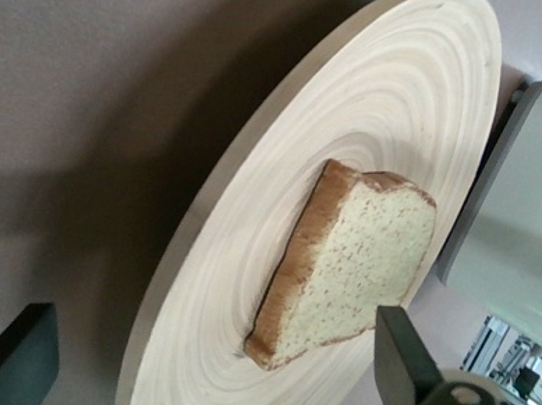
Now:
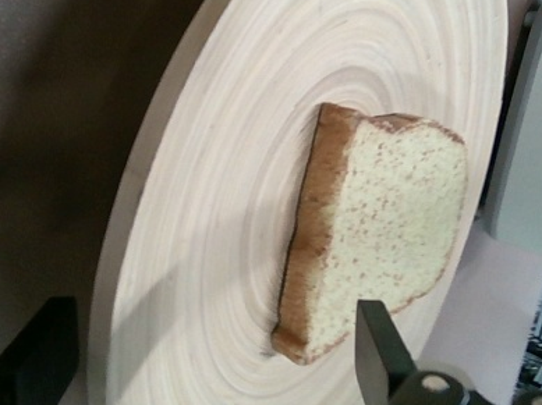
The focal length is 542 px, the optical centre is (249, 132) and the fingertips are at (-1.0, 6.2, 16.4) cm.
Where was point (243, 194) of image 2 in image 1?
[252, 225]
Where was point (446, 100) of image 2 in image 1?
[429, 166]
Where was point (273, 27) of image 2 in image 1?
[310, 105]
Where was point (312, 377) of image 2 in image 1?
[268, 380]
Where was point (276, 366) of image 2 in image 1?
[243, 367]
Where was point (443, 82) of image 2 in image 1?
[430, 151]
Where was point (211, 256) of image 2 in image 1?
[218, 272]
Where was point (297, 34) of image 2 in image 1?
[324, 108]
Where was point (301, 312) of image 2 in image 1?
[275, 327]
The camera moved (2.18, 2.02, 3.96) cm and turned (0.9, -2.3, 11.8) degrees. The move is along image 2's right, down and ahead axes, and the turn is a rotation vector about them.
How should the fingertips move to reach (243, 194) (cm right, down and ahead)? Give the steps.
Same point in image 1: (252, 225)
Lens distortion: small
With the camera's turn undone = (252, 225) rotated by (-0.9, 2.3, -11.8) degrees = (294, 229)
Shift in x = 294 - 243 = 51 px
Pixels from centre = 294 - 249 = 45 px
Depth = (focal length × move right - pixels from centre × move ahead) / shift = (542 × 2.18 - 45 × 3.96) / 51 = (1181.56 - 178.2) / 51 = 1003.36 / 51 = 19.7 cm
Right of the camera = (x - centre x) × depth / focal length = (243 - 249) × 19.7 / 542 = -0.2 cm
Down from the camera = (y - centre y) × depth / focal length = (194 - 132) × 19.7 / 542 = 2.3 cm
Offset = (right, down, depth) - fingertips = (-0.2, 2.3, 19.7) - (-1.0, 6.2, 16.4) = (0.8, -3.9, 3.3) cm
Between the fingers? no
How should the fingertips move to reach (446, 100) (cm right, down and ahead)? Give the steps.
Same point in image 1: (429, 166)
Lens distortion: small
With the camera's turn undone = (429, 166) rotated by (-0.9, 2.3, -11.8) degrees = (458, 135)
Shift in y = 135 - 100 = 35 px
Pixels from centre = 135 - 132 = 3 px
Depth = (focal length × move down - pixels from centre × move ahead) / shift = (542 × 2.02 - 3 × 3.96) / 35 = (1094.84 - 11.88) / 35 = 1082.96 / 35 = 30.9 cm
Right of the camera = (x - centre x) × depth / focal length = (446 - 249) × 30.9 / 542 = 11.2 cm
Down from the camera = (y - centre y) × depth / focal length = (100 - 132) × 30.9 / 542 = -1.8 cm
Offset = (right, down, depth) - fingertips = (11.2, -1.8, 30.9) - (-1.0, 6.2, 16.4) = (12.2, -8.0, 14.5) cm
Between the fingers? no
